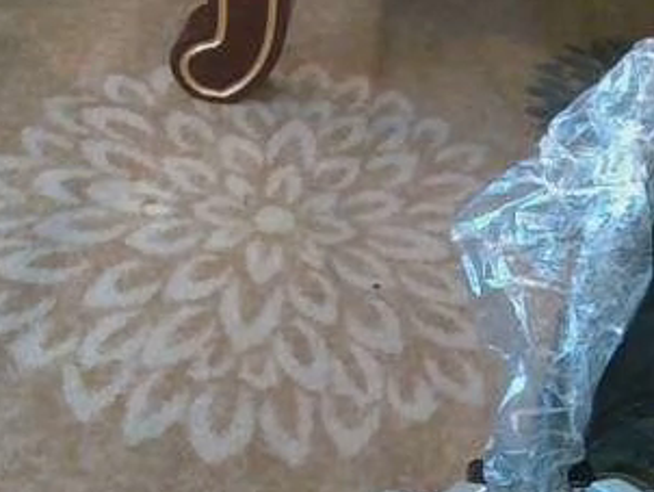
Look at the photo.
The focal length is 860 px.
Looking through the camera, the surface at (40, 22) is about 857 mm away.
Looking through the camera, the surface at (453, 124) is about 840 mm away.
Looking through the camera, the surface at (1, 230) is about 668 mm away.
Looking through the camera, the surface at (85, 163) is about 730 mm away.
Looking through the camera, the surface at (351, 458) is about 564 mm away.
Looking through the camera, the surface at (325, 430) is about 577 mm away.
